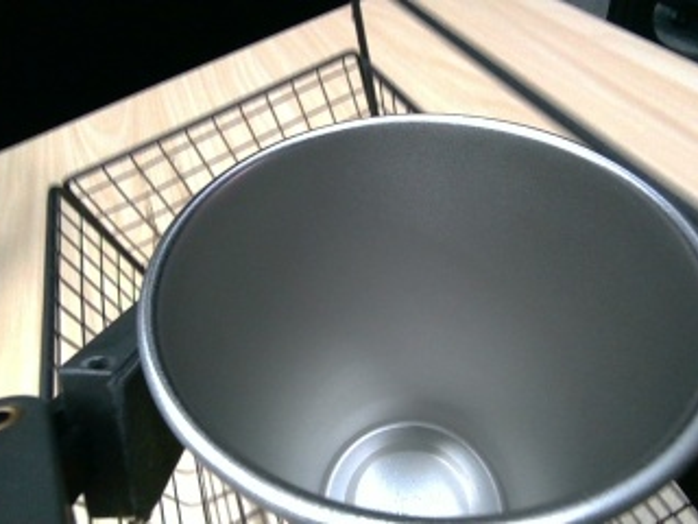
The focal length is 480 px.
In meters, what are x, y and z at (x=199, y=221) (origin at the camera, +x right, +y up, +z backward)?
(-0.026, 0.007, -0.083)

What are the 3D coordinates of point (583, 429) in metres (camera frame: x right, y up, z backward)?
(0.043, -0.031, -0.086)

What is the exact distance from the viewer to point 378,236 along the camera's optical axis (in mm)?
106

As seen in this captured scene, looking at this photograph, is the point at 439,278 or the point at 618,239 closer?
the point at 618,239

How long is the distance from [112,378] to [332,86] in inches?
12.45

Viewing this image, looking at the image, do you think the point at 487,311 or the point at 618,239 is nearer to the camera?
the point at 618,239

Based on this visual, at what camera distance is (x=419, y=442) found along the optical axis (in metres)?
0.128

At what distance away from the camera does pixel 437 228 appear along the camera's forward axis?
4.04 inches

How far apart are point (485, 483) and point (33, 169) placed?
1.314 ft

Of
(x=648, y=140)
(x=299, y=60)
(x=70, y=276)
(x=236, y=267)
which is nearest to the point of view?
(x=236, y=267)

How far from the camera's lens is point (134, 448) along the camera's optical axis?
69mm

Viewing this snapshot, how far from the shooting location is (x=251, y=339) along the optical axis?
9.4 cm

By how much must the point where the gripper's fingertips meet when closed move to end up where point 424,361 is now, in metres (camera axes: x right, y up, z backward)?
(0.008, -0.019, -0.010)

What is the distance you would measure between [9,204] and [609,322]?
1.305ft

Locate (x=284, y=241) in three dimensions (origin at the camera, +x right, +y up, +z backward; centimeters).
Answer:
(-1.3, 0.4, -9.7)

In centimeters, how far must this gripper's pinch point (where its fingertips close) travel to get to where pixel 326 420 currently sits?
3.8

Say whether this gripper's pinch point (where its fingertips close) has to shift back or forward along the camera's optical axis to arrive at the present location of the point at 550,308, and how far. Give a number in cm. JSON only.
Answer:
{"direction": "back", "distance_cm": 1.8}

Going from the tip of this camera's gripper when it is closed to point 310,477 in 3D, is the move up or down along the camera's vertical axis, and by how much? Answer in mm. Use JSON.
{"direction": "down", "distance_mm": 44}

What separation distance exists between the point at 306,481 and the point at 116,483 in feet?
0.162

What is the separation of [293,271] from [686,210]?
0.205 meters

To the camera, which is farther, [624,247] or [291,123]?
[291,123]

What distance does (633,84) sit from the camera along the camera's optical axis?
276 mm

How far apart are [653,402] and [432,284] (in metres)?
0.051

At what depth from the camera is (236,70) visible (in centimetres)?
39.7

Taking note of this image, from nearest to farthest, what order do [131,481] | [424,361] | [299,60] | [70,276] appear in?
[131,481] < [424,361] < [70,276] < [299,60]

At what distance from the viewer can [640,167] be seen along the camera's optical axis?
0.237m

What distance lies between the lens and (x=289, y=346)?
0.103 metres
